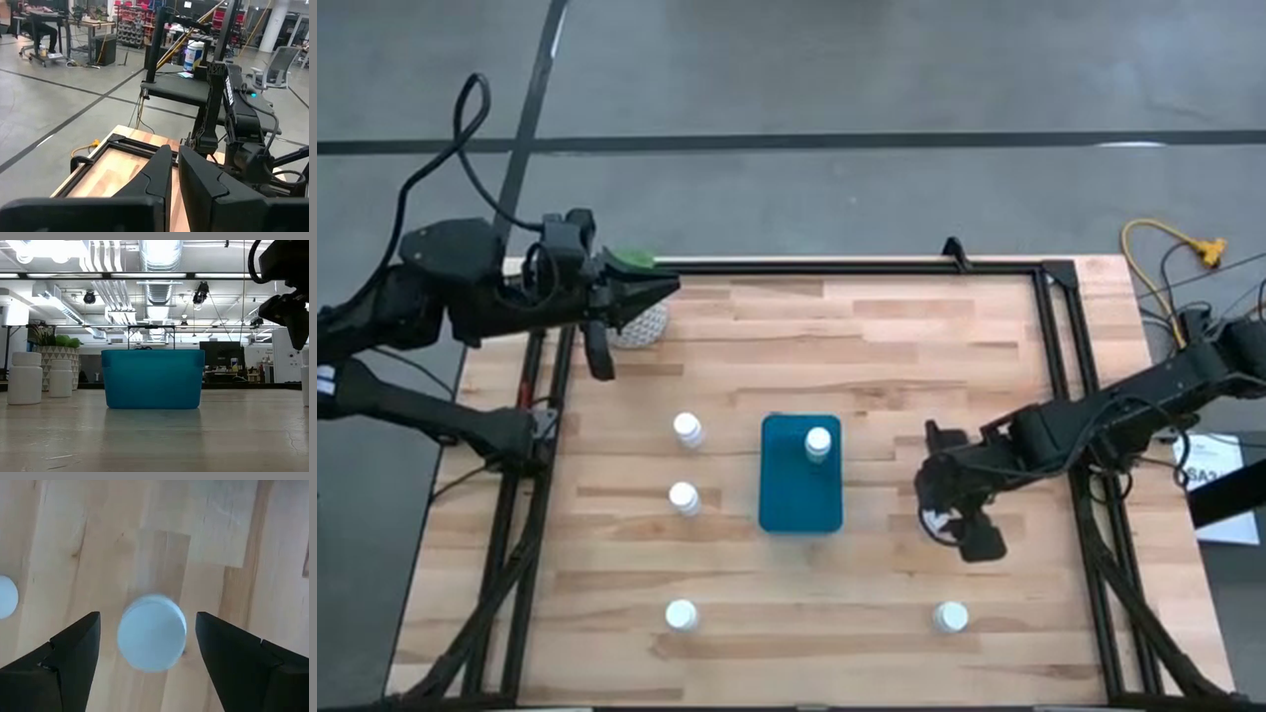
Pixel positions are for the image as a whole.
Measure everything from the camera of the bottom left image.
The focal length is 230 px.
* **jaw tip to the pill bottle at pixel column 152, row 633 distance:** 1 centimetre
